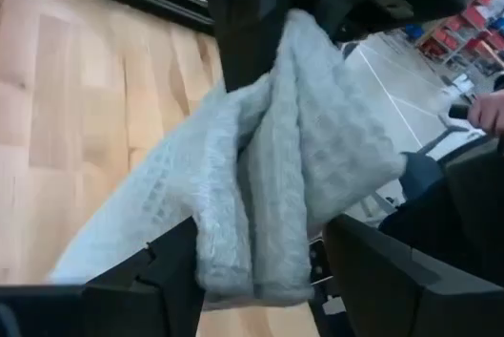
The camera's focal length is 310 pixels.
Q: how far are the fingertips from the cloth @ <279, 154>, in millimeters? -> roughly 30 millimeters
